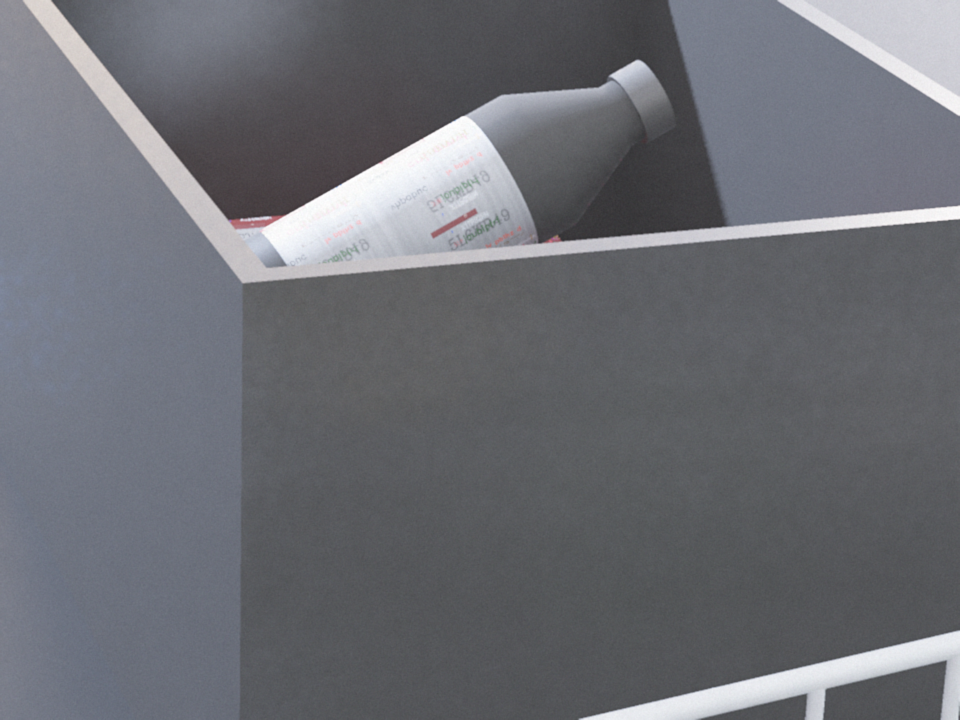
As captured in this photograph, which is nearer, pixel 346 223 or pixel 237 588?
pixel 237 588

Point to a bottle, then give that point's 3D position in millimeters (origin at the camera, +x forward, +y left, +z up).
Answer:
(480, 178), at (1165, 0, 69)

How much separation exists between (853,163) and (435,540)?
29.1 centimetres

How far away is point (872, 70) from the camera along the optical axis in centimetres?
114.9

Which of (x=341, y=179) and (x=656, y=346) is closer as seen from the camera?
(x=656, y=346)

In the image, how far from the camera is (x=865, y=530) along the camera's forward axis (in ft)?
3.343

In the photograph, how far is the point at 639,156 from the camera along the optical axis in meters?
1.374

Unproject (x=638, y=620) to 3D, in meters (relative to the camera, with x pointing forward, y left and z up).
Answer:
(1.002, -0.052, -0.085)

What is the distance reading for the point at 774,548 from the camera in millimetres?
1009

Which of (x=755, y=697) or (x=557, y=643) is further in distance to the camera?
(x=557, y=643)

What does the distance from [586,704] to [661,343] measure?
127 mm

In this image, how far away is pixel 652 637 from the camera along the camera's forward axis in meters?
1.006

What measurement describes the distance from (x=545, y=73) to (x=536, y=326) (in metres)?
0.421

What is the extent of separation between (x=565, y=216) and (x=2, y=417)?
0.925 feet

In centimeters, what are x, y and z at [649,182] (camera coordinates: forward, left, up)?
(136.6, -7.5, 7.9)

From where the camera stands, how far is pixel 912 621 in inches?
40.93

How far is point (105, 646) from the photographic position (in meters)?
1.152

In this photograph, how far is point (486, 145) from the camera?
1169 millimetres
